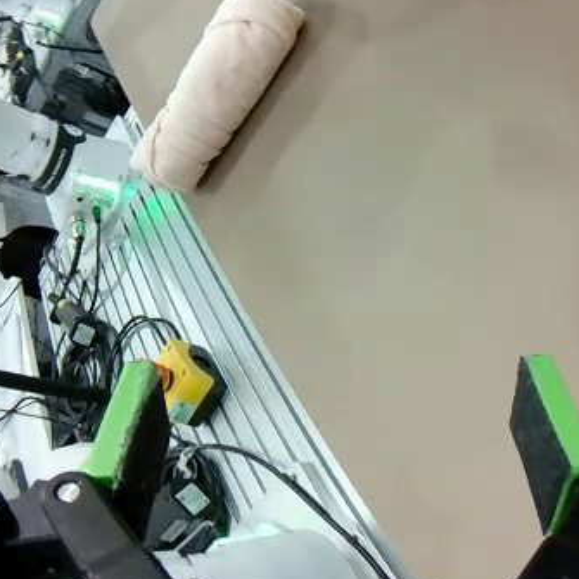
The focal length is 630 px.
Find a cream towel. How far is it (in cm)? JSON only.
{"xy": [242, 47], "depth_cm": 53.8}
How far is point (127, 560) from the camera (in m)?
0.076
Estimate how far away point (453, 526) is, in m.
0.330
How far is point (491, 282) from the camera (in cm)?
36.6
